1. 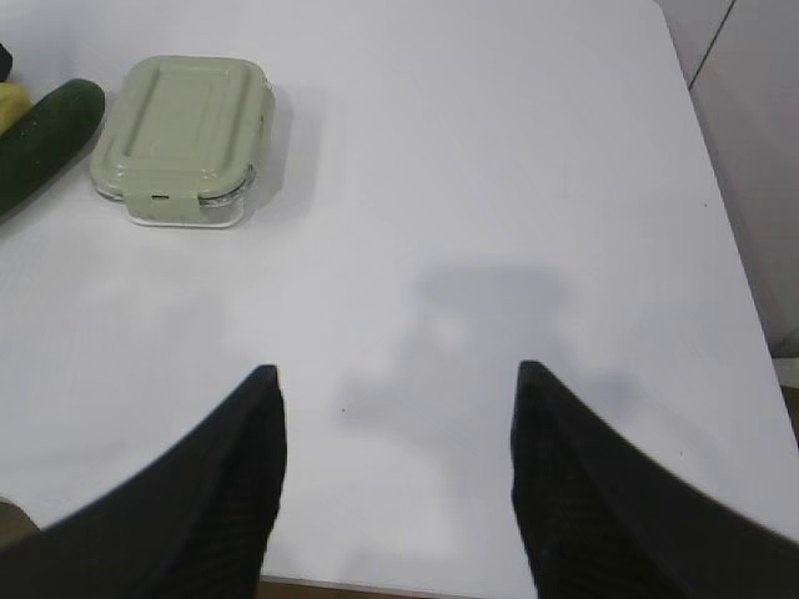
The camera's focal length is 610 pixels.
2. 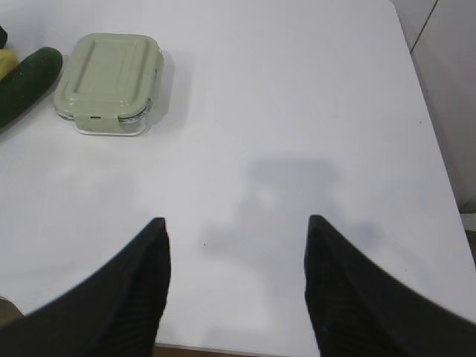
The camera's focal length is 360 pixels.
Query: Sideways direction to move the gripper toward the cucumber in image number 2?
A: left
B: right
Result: A
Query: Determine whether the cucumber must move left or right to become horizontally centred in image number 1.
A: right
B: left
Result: A
